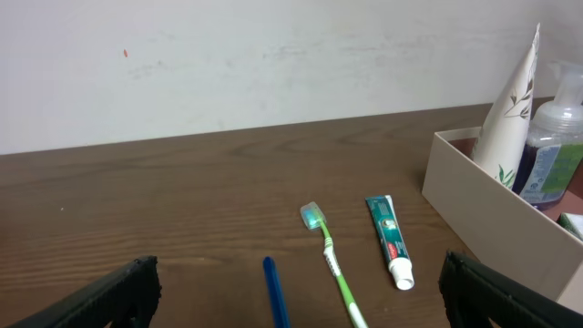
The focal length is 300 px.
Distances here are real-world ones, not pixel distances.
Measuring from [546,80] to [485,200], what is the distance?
588 mm

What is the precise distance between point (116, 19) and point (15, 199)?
329mm

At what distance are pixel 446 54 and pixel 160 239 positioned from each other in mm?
623

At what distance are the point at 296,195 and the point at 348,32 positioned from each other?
0.34 metres

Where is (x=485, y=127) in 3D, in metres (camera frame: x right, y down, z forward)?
(0.196, -0.039, 0.302)

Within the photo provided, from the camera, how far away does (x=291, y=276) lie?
0.30 metres

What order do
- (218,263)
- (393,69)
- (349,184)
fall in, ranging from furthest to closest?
1. (393,69)
2. (349,184)
3. (218,263)

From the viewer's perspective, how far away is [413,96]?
25.24 inches

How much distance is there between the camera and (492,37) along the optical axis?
59.8 cm

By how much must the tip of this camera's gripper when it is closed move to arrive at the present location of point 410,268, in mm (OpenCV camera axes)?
(112, 65, 186)

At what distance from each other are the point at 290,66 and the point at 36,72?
45.8 centimetres

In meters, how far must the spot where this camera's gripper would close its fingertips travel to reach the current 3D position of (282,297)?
0.20

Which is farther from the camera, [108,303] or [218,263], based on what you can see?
[218,263]

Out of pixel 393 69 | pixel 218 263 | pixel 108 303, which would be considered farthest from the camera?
pixel 393 69

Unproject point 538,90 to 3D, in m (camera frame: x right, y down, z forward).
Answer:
(0.564, -0.171, 0.675)

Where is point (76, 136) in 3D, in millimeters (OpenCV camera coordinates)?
(-441, -58, 591)

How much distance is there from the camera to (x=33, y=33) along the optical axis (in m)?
0.50

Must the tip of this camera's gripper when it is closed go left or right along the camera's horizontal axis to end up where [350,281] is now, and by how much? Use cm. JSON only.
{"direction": "right", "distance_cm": 5.6}

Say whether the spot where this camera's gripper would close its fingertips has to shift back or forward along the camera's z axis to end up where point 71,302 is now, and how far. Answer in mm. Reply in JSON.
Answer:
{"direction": "back", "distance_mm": 32}

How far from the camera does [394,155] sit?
49.6 cm

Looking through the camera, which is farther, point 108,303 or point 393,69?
point 393,69

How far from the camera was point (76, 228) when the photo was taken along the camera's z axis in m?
0.38

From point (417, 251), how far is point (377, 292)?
0.237ft

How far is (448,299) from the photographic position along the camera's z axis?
9.1 cm

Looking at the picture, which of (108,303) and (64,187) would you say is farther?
(64,187)

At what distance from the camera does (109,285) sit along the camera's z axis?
72mm

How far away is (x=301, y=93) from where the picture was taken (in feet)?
1.99
